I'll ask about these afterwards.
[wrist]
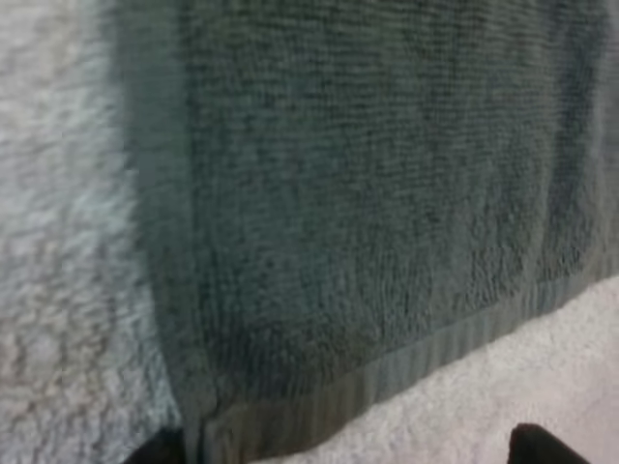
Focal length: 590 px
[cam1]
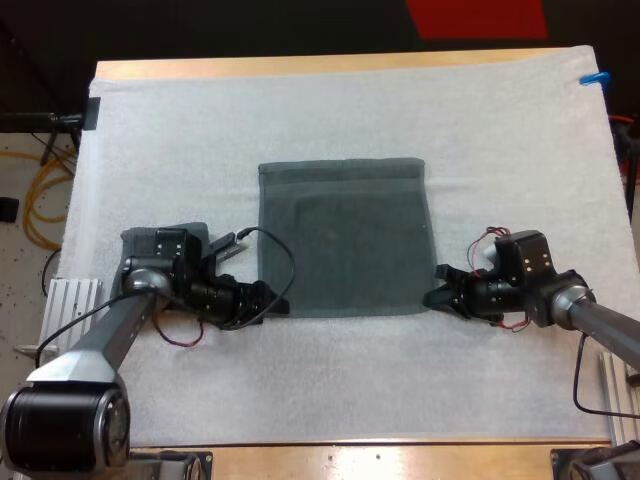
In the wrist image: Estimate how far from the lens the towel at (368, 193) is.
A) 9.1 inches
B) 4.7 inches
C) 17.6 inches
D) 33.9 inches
B) 4.7 inches

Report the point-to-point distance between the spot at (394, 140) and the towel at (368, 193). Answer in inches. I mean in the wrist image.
0.5 inches

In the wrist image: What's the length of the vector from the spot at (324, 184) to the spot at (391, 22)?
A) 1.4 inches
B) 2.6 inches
A) 1.4 inches

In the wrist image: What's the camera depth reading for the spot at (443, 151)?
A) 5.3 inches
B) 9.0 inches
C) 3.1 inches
A) 5.3 inches

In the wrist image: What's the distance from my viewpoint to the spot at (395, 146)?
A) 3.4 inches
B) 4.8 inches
B) 4.8 inches

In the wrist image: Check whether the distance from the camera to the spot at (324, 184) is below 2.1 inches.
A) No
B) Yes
A) No

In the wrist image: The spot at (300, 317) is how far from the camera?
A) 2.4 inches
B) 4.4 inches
B) 4.4 inches

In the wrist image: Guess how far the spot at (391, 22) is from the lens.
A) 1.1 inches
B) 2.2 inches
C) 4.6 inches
C) 4.6 inches

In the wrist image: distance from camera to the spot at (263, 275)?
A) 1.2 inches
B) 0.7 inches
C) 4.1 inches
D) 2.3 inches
C) 4.1 inches

